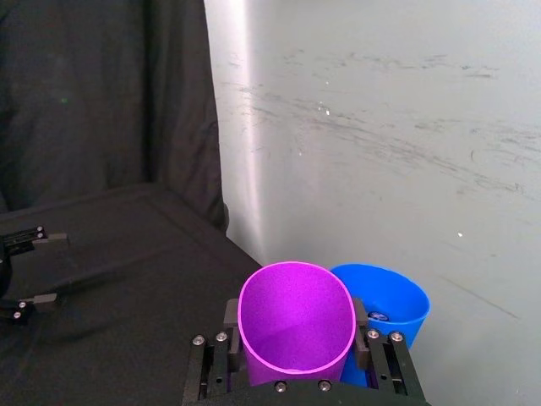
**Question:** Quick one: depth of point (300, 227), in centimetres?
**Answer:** Point (300, 227) sits about 89.4 cm away.

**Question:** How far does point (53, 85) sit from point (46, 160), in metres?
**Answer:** Estimated: 0.155 m.

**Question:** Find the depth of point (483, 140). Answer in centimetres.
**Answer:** I'd estimate 46.3 cm.

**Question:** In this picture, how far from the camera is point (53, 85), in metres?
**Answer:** That's 0.663 m.

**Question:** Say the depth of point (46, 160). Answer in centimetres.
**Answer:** Roughly 70.1 cm.

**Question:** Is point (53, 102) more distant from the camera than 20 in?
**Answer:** Yes.

